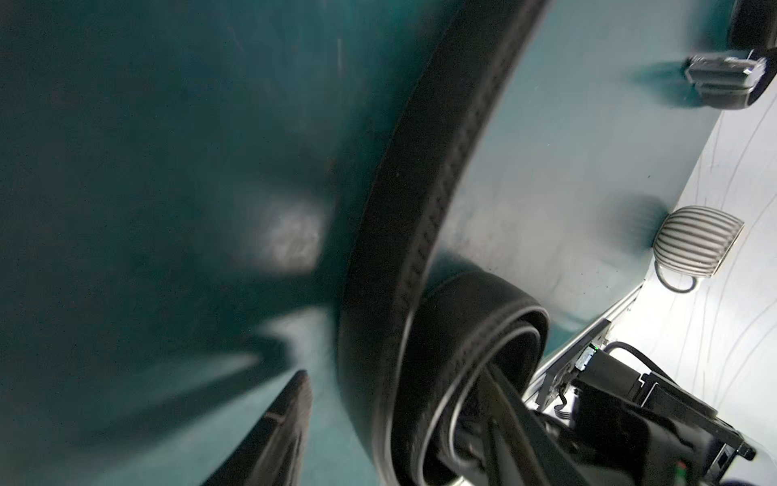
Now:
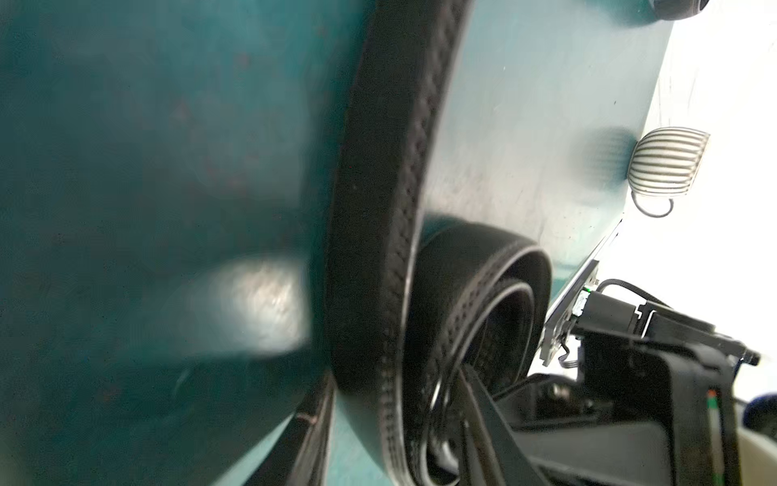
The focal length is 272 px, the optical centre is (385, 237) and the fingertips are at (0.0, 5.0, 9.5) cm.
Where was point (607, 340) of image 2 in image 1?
[603, 398]
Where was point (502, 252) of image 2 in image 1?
[511, 305]
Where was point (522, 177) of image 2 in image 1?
[548, 236]
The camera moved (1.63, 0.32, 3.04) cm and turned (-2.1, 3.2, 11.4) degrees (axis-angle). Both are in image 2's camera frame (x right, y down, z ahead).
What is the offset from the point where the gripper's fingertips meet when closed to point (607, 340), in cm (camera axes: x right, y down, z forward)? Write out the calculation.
In image 1: (603, 398)
Lens distortion: small, but non-square pixels can throw off triangulation
Depth by eye ~ 15.1 cm
Right of the camera ~ 12.4 cm
Down from the camera ~ 5.4 cm
From the fingertips = (right, down, depth) - fingertips = (12.4, 5.4, 15.1) - (0.0, 5.0, 9.5) = (12.4, 0.4, 5.6) cm
If I closed now, would that point be between the fingertips? no
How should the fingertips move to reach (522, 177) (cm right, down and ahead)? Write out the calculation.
In image 1: (548, 236)
Lens distortion: small, but non-square pixels can throw off triangulation
Depth by eye ~ 15.2 cm
Right of the camera ~ 7.7 cm
Down from the camera ~ -3.1 cm
From the fingertips = (right, down, depth) - fingertips = (7.7, -3.1, 15.2) - (0.0, 5.0, 9.5) = (7.7, -8.1, 5.7) cm
If I closed now, would that point be between the fingertips? no
